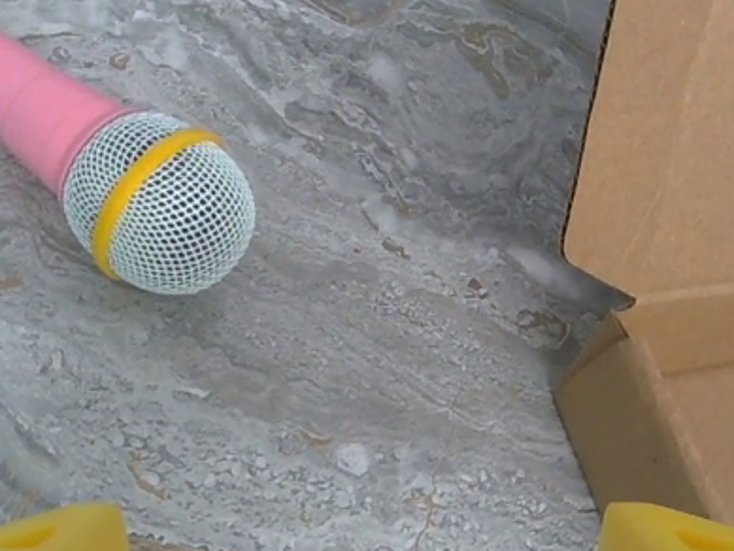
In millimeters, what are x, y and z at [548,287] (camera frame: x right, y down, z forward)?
(71, 5, 293)

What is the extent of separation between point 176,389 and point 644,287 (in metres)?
0.15

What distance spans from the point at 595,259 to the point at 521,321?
0.221ft

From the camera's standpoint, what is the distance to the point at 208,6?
30.9cm

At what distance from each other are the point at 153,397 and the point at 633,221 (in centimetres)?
15.2

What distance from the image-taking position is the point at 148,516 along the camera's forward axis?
0.675ft

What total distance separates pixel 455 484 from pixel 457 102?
16.9cm

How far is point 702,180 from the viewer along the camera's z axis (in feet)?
0.73

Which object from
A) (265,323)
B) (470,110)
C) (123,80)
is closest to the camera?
(265,323)

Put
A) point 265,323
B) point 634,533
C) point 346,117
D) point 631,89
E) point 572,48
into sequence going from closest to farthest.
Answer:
1. point 634,533
2. point 631,89
3. point 265,323
4. point 346,117
5. point 572,48

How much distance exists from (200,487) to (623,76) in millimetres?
163

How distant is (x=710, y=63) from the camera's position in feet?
0.67

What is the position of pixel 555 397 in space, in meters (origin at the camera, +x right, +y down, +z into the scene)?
(0.067, 0.043, 0.267)

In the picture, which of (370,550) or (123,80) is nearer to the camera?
(370,550)

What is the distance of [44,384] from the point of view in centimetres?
21.4

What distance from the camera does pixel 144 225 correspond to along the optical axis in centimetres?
20.1

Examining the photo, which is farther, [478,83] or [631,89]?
[478,83]

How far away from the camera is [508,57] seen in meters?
0.36

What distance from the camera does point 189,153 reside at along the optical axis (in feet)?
0.68

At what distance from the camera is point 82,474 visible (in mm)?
205

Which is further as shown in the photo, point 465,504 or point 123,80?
point 123,80

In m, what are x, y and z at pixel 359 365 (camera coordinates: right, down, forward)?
(-0.003, 0.030, 0.250)

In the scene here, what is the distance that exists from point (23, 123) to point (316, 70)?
13.0cm
